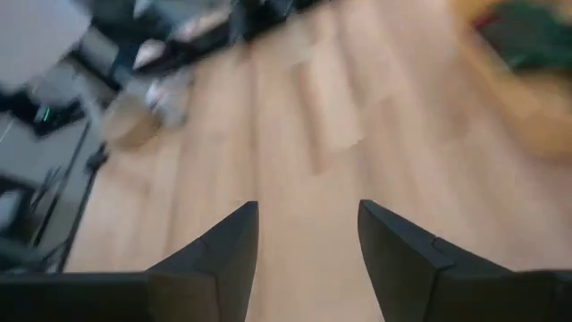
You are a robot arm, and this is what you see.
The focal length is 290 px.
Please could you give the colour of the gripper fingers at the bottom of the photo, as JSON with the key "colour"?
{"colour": "black"}
If I want the fingers aimed exactly at the yellow bin at (528, 80), how do I shift them without going forward? [cm]
right: 22.5 centimeters and up: 3.2 centimeters
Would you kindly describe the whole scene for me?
The photo looks down over a blurry, light-coloured wooden surface, with two dark gripper fingers at the bottom edge. A yellowish container holding something dark green and a bit of red is at the upper right. Along the left and top are a small round tan object and various dark and pale items that are too blurred to identify.
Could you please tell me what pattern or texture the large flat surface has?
Light wood grain with plank-like strips
tcp to the yellow bin at (528, 80) along the approach axis, how far
[cm]
~19.1 centimeters
